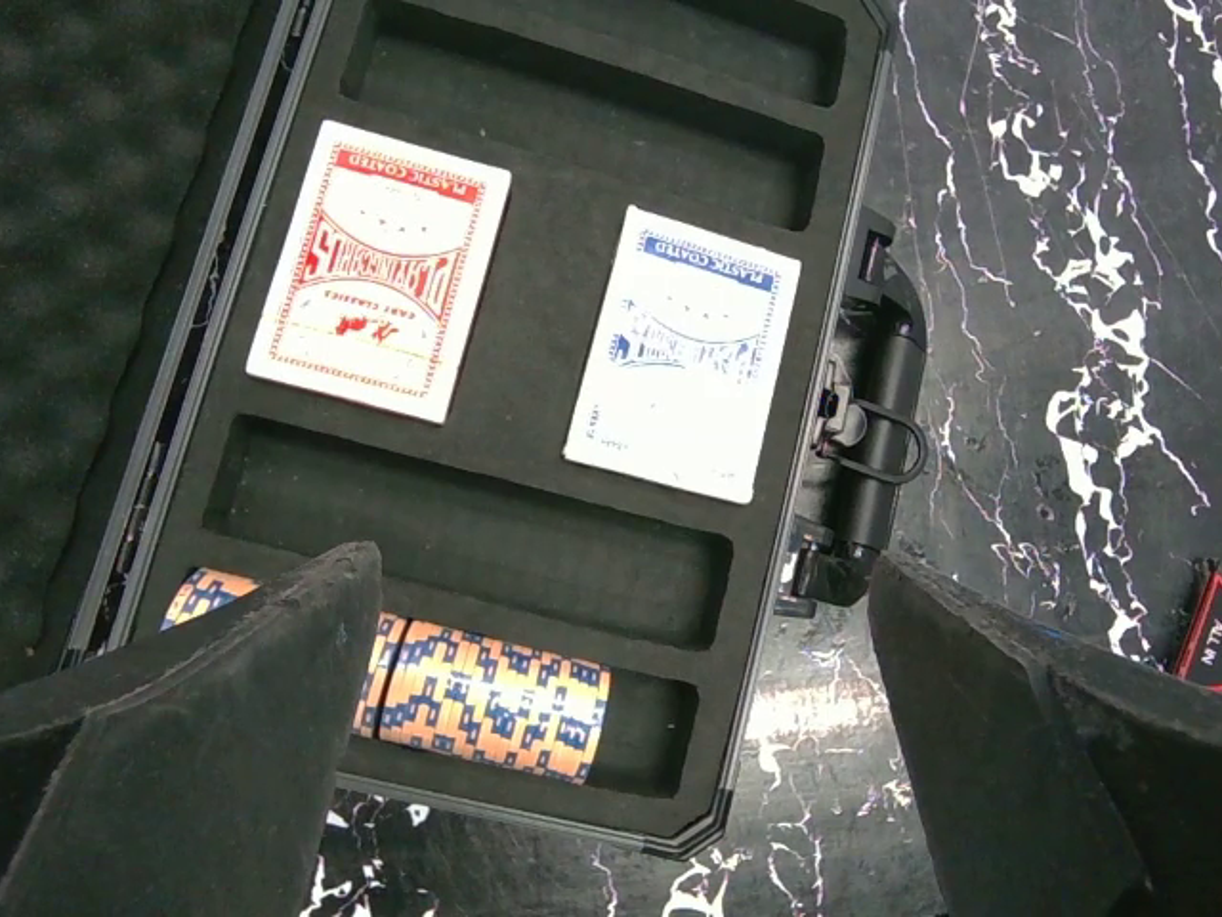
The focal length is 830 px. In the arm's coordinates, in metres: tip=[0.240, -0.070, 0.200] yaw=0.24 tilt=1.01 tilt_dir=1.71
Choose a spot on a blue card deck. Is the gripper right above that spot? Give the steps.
Blue card deck: pixel (682, 354)
Where the gripper would land: (557, 567)
Offset right in the image ≈ 0.040 m
Offset up in the image ≈ 0.074 m
Image right, in the arm's axes = (cos(yaw), sin(yaw)) = (cos(0.24), sin(0.24)) = (0.971, 0.238)
Image up, in the arm's axes = (-sin(yaw), cos(yaw)) = (-0.238, 0.971)
Move = offset right × image right + offset up × image up = 0.040 × (0.971, 0.238) + 0.074 × (-0.238, 0.971) = (0.021, 0.081) m
Target = tip + move = (0.240, -0.070) + (0.021, 0.081) = (0.261, 0.011) m
Length of the move = √(0.021² + 0.081²) = 0.084 m
Lined up (within 0.02 m)? 0.084 ≥ 0.02, so no
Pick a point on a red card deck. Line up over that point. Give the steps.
Red card deck: pixel (380, 268)
Where the gripper would land: (557, 567)
Offset right in the image ≈ -0.063 m
Offset up in the image ≈ 0.098 m
Image right, in the arm's axes = (cos(yaw), sin(yaw)) = (cos(0.24), sin(0.24)) = (0.971, 0.238)
Image up, in the arm's axes = (-sin(yaw), cos(yaw)) = (-0.238, 0.971)
Move = offset right × image right + offset up × image up = -0.063 × (0.971, 0.238) + 0.098 × (-0.238, 0.971) = (-0.084, 0.080) m
Target = tip + move = (0.240, -0.070) + (-0.084, 0.080) = (0.156, 0.010) m
Length of the move = √((-0.084)² + 0.080²) = 0.116 m
Already lined up (within 0.02 m)? 0.116 ≥ 0.02, so no
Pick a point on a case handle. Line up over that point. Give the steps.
Case handle: pixel (871, 440)
Where the gripper would land: (557, 567)
Offset right in the image ≈ 0.126 m
Offset up in the image ≈ 0.052 m
Image right, in the arm's axes = (cos(yaw), sin(yaw)) = (cos(0.24), sin(0.24)) = (0.971, 0.238)
Image up, in the arm's axes = (-sin(yaw), cos(yaw)) = (-0.238, 0.971)
Move = offset right × image right + offset up × image up = 0.126 × (0.971, 0.238) + 0.052 × (-0.238, 0.971) = (0.110, 0.080) m
Target = tip + move = (0.240, -0.070) + (0.110, 0.080) = (0.350, 0.010) m
Length of the move = √(0.110² + 0.080²) = 0.136 m
Already lined up (within 0.02 m)? 0.136 ≥ 0.02, so no
